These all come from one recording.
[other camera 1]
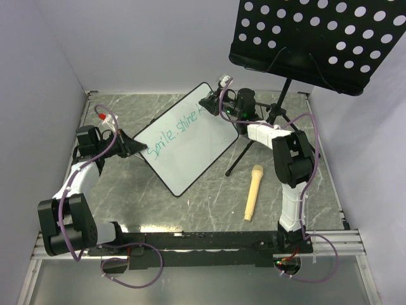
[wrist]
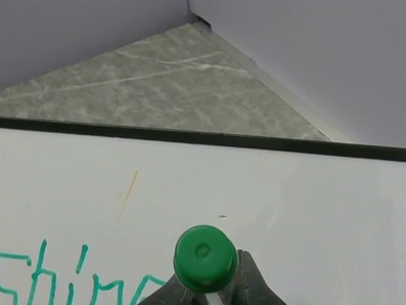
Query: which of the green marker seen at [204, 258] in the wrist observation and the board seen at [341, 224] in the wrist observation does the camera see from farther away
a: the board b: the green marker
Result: a
